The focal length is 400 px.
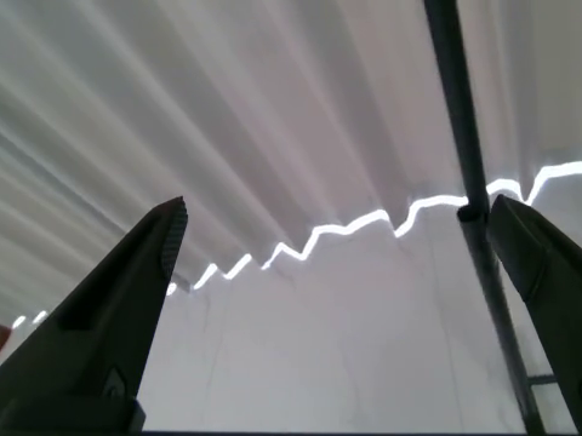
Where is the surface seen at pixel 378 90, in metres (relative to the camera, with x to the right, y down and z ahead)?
(0.240, -0.348, 1.056)

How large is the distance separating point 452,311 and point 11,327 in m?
2.258

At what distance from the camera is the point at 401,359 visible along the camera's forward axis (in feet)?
3.560

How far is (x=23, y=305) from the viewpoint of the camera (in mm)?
1985

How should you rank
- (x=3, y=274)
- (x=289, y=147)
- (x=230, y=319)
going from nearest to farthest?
(x=289, y=147) < (x=230, y=319) < (x=3, y=274)

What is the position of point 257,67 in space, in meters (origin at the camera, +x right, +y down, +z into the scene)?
(-0.085, -0.390, 1.013)

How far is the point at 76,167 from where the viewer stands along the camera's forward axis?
126.0cm

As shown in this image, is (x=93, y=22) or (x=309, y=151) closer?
(x=93, y=22)

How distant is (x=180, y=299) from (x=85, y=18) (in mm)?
1108

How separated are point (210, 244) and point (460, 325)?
93.1 cm

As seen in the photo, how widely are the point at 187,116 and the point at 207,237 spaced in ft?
1.733

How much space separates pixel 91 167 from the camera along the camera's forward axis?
4.137ft

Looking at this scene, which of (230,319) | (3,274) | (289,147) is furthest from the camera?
(3,274)

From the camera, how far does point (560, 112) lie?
3.420 feet

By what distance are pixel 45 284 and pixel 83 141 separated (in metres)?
0.940

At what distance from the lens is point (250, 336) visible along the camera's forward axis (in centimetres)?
139.2

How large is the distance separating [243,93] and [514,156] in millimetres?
813

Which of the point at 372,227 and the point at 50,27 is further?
the point at 372,227

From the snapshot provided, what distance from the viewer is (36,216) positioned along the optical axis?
4.703ft

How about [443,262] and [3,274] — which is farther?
[3,274]

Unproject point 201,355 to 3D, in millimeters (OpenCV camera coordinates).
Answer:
(-325, 506, 1440)

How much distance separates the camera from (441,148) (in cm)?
117.0

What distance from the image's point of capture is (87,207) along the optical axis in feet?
4.541
